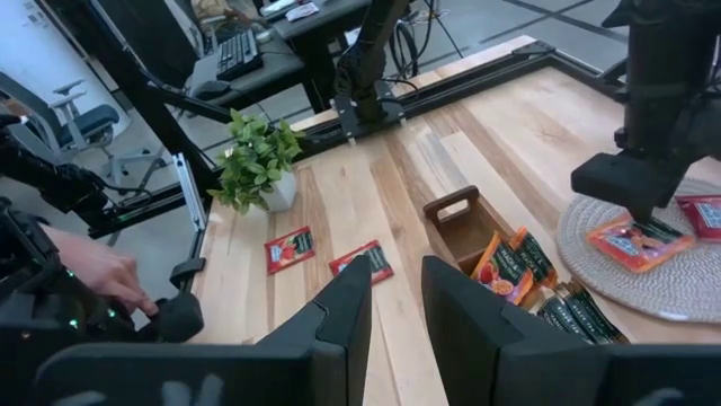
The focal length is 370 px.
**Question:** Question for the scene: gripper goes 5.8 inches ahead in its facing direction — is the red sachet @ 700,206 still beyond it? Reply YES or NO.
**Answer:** YES.

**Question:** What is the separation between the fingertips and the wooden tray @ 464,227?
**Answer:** 37.1 centimetres.

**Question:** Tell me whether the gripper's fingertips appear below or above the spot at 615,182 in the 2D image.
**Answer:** Below.

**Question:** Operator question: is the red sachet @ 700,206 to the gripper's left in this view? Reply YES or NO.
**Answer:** NO.

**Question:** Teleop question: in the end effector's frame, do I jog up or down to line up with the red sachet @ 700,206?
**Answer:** Down.

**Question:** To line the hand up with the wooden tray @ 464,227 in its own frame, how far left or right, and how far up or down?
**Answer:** Right by 11.7 centimetres, then down by 13.2 centimetres.

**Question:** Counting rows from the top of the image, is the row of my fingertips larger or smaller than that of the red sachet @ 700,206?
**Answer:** Larger.

